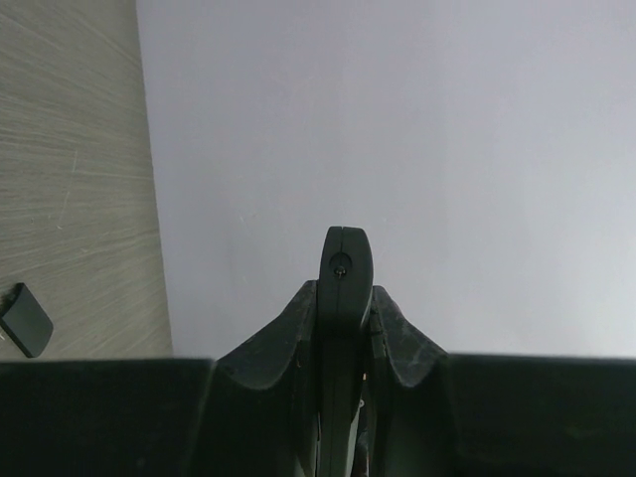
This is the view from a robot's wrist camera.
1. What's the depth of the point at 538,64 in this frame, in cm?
The camera is 74.8 centimeters from the point at 538,64.
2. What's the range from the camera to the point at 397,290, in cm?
78.1 centimeters.
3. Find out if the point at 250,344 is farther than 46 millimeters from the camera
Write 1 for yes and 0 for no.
1
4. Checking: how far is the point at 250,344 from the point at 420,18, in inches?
That's roughly 30.7 inches.
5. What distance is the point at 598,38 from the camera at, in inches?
29.5 inches.
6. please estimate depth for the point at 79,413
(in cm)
The camera is 3.3 centimeters from the point at 79,413.
